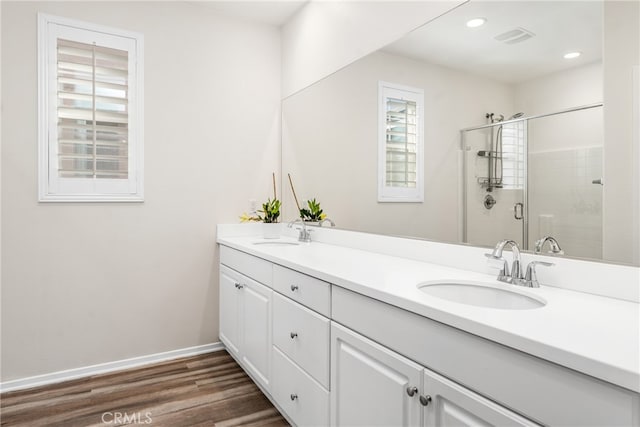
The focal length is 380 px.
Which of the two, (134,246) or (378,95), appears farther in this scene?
(134,246)

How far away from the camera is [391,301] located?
111cm

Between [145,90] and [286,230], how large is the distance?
1.38 meters

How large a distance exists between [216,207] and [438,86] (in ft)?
5.78

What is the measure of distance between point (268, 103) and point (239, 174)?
2.05ft

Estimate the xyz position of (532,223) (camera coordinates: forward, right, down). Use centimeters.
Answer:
(131, 74, 3)

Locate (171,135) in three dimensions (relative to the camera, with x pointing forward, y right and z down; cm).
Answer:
(260, -103, -54)

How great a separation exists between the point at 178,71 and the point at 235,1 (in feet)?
2.06

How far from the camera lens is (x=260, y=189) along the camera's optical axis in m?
2.96

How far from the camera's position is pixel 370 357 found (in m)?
1.23

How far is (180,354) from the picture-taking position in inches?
104

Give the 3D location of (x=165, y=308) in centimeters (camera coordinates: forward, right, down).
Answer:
(261, -107, 66)

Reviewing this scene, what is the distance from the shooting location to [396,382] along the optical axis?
3.64 ft

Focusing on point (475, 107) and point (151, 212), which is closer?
point (475, 107)

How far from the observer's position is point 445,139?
1.65 metres

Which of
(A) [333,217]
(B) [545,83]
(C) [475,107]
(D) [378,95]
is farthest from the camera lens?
(A) [333,217]

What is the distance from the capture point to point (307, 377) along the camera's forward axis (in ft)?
5.13

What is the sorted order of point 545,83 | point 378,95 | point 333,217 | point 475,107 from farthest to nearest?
point 333,217 > point 378,95 > point 475,107 > point 545,83

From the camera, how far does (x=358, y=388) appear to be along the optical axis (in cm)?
127

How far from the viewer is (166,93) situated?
8.45ft

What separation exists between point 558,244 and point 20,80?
111 inches

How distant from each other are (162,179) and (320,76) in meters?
1.28
